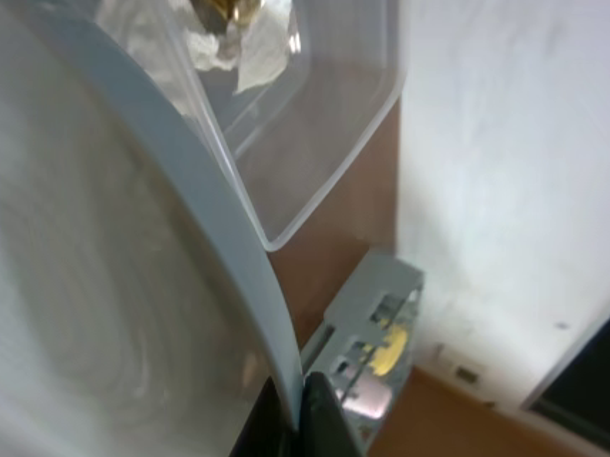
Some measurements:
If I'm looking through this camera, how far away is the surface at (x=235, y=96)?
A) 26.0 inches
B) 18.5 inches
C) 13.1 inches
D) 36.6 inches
C
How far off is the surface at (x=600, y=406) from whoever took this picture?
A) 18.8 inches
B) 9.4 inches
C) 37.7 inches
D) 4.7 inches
C
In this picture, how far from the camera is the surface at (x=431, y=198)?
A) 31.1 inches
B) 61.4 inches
A
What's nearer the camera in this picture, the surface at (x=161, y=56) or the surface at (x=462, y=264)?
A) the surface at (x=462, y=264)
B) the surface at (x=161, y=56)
B
